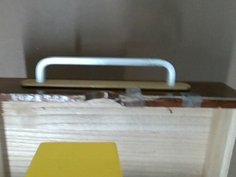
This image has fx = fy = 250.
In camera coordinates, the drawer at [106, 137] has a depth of 14.3 in.
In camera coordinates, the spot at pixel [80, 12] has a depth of 16.3 in.
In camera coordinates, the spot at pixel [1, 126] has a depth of 13.6 in.
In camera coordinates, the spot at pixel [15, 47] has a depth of 16.8 in.
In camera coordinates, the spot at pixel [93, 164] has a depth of 5.2 in.
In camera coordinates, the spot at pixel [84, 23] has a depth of 16.5 in.
